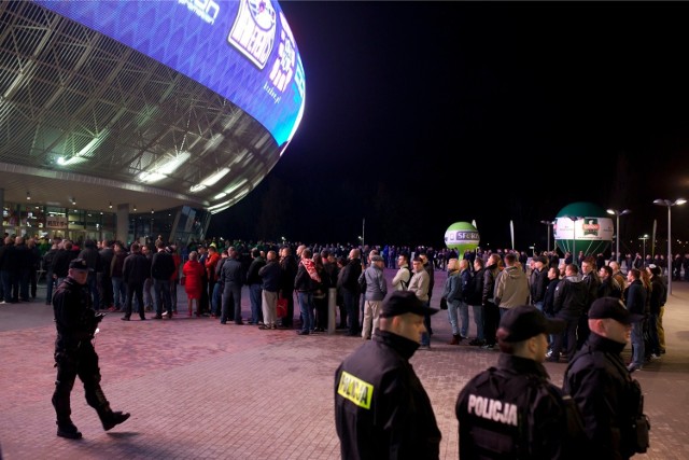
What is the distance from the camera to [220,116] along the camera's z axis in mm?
28953

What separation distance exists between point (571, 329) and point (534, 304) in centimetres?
142

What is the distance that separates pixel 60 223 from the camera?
31.1 m

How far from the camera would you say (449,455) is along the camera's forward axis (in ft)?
16.4

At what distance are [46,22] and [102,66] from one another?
121 inches

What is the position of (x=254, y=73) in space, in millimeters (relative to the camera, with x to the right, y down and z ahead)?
(-4921, -8545, 28500)

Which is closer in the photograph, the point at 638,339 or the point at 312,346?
the point at 638,339

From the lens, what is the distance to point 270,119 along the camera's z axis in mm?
33875

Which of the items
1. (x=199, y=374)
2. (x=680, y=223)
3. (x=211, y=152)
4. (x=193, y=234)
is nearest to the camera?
(x=199, y=374)

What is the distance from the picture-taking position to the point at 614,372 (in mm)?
2873

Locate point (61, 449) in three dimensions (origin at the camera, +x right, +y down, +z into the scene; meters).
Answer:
(-2.69, 2.09, 4.95)

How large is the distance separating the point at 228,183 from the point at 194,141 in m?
8.75

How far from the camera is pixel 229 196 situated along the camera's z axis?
4291 cm

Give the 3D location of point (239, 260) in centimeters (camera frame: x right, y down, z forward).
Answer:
(-257, 74, 1273)

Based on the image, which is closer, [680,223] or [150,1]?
[150,1]

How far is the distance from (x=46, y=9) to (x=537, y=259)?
18.2 meters

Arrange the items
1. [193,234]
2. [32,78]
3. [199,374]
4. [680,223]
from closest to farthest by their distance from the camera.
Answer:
[199,374]
[32,78]
[193,234]
[680,223]

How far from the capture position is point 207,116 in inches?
1117

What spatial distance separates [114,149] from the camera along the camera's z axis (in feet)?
85.1

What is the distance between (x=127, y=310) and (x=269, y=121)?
23160 millimetres

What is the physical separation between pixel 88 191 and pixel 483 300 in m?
24.8

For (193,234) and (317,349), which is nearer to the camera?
(317,349)

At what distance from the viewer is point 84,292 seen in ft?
18.3
